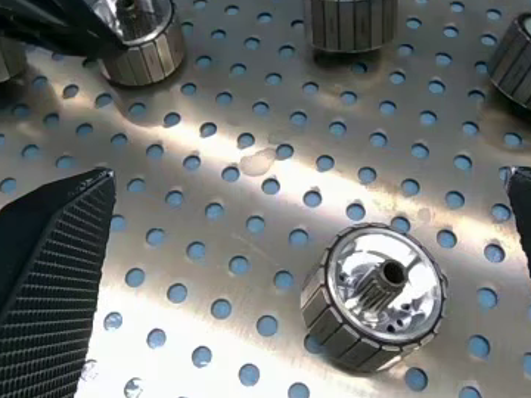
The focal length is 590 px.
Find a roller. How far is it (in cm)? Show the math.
Position in the image: (378, 295)
Edges: (330, 359), (416, 243)
Size in the image = sqrt((416 - 330)^2 + (359 - 243)^2) = 144 px
Real size ≈ 4.3 cm
Depth = focal length * real size / size in the image = 590 * 4.3 / 144 = 17.6 cm
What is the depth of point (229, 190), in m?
0.219
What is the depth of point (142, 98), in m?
0.246
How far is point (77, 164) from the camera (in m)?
0.229
